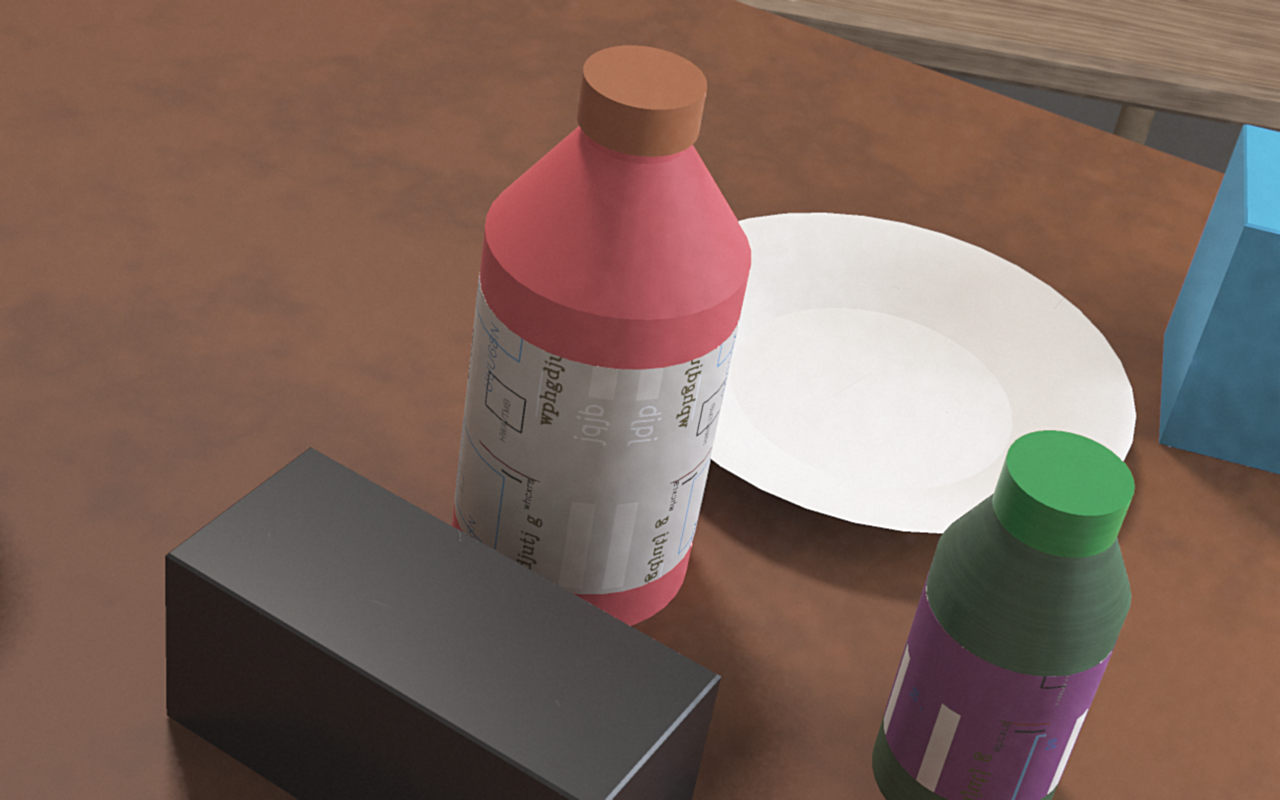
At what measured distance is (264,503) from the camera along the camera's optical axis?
489 millimetres

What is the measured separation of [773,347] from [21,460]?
23.9cm

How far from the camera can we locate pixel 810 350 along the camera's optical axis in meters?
0.660

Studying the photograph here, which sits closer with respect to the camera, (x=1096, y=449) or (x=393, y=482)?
(x=1096, y=449)

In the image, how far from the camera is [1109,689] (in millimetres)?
561

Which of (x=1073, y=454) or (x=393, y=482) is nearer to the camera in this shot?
(x=1073, y=454)

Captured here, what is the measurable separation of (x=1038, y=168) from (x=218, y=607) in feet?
1.395

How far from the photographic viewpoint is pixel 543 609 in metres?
0.474

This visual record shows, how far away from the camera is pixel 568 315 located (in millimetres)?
485

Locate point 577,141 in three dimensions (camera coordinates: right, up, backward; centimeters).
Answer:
(-1.5, 6.3, -48.8)

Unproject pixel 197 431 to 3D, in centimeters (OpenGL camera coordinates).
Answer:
(-13.1, -0.9, -59.2)

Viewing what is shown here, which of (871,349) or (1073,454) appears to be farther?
(871,349)

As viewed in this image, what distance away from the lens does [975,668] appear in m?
0.475

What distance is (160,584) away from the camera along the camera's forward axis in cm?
54.1

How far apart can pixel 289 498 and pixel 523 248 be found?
84mm

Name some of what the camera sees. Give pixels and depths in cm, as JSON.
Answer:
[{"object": "plate", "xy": [902, 370], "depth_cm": 65.8}]

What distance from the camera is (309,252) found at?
670mm

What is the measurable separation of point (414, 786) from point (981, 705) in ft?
0.445
